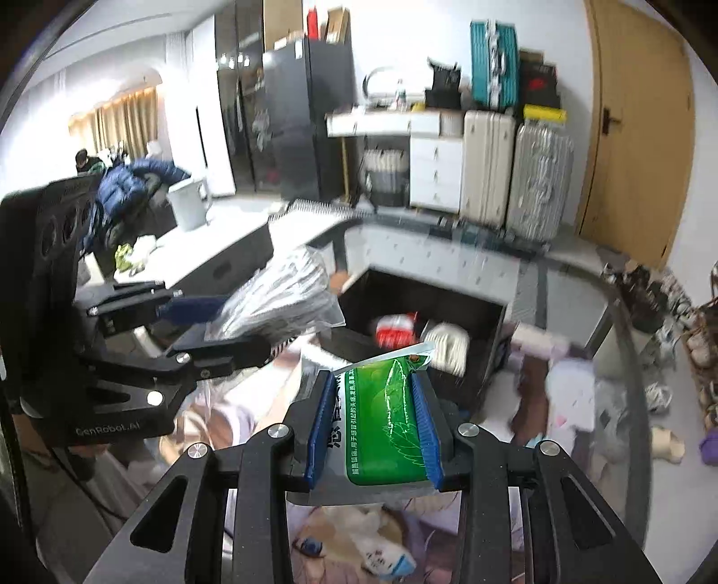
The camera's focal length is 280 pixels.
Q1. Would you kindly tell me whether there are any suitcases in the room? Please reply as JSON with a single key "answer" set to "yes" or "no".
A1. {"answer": "yes"}

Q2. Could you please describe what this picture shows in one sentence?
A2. A black gripper with blue-lined jaws holds a green packet above a glass table with an open black box on it, while another gripper holds a clear plastic item at the left of a cluttered room.

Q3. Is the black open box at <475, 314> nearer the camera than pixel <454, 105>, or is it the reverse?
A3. black open box at <475, 314>

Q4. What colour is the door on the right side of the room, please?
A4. Light brown

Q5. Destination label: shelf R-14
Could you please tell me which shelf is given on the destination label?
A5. The destination label gives shelf R-14.

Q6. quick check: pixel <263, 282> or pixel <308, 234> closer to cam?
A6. pixel <263, 282>

